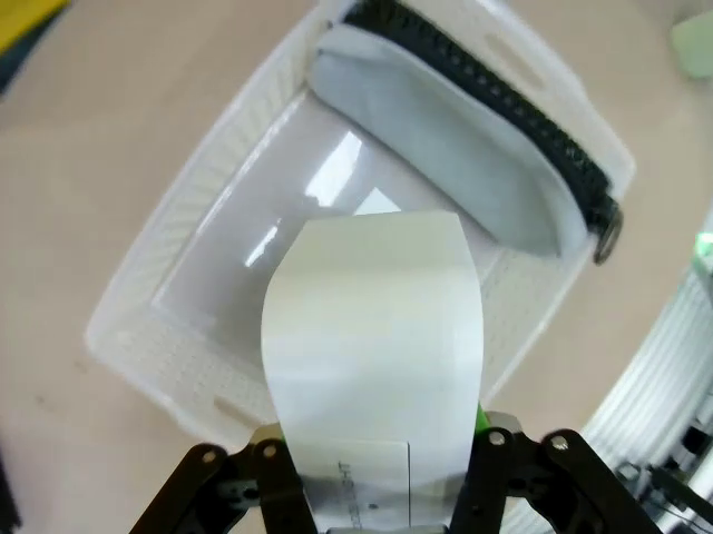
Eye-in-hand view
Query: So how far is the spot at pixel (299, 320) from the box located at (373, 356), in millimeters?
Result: approximately 17 millimeters
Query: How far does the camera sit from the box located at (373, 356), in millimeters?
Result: approximately 79 millimeters
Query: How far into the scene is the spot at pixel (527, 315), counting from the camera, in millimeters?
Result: approximately 239 millimeters
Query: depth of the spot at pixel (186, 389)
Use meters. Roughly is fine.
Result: approximately 0.27 meters
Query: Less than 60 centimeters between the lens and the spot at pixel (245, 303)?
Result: yes
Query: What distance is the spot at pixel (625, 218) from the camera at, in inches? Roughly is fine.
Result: approximately 13 inches
